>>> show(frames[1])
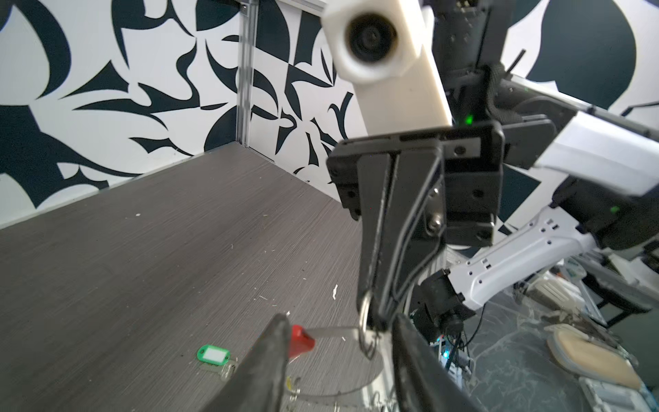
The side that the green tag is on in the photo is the left.
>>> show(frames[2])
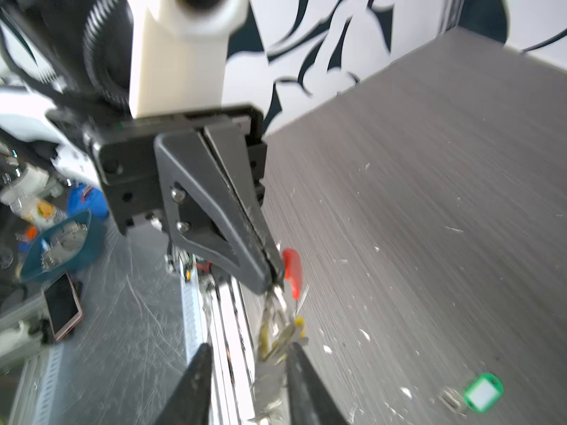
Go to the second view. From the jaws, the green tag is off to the right as seen in the photo.
